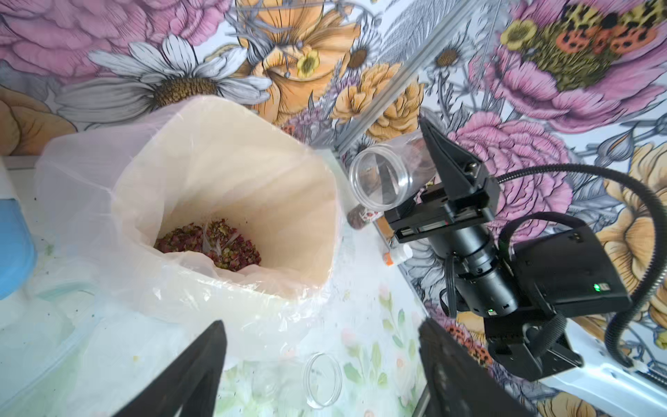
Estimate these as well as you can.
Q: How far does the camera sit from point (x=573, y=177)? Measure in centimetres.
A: From the lens, point (x=573, y=177) is about 52.7 cm away.
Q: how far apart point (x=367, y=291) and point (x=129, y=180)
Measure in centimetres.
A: Going straight from point (x=367, y=291) to point (x=129, y=180) covers 57.8 cm.
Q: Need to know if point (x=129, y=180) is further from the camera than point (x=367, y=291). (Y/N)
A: N
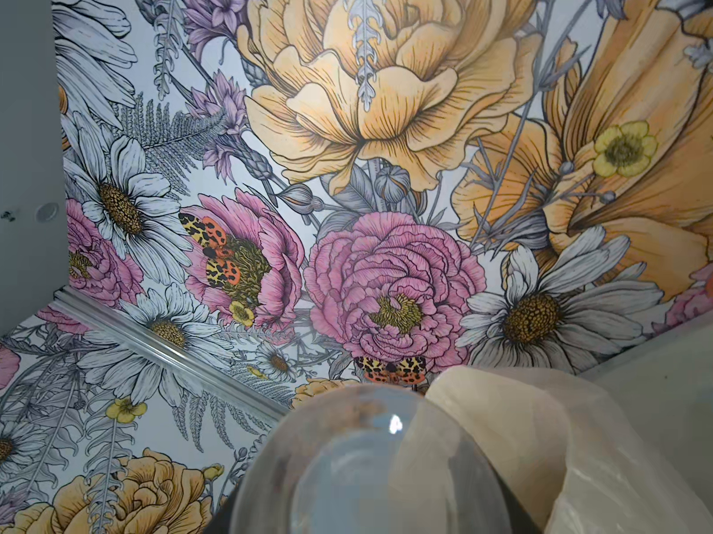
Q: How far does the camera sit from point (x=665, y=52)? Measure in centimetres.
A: From the lens, point (x=665, y=52) is about 29.6 cm away.
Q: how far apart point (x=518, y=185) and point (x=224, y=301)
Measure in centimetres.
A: Going straight from point (x=518, y=185) to point (x=224, y=301) covers 58.5 cm.
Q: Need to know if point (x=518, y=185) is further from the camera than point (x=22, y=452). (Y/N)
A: N
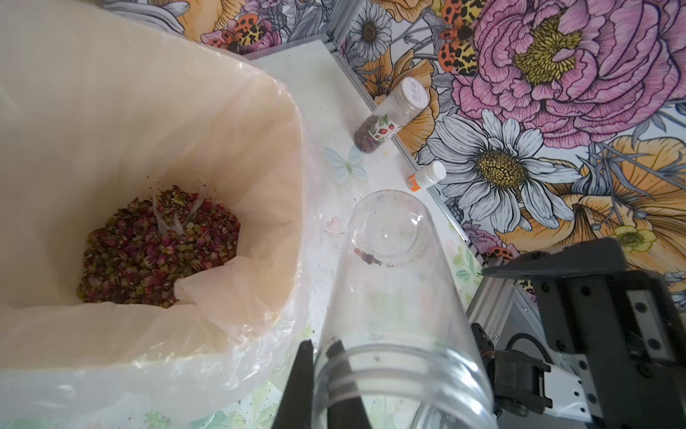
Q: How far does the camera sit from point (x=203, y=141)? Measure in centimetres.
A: From the lens, point (x=203, y=141) is about 27.6 cm away.
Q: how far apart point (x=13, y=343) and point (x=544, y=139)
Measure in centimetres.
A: Going straight from point (x=13, y=343) to point (x=544, y=139) covers 74.2 cm.
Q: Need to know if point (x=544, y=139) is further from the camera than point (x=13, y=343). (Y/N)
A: Y
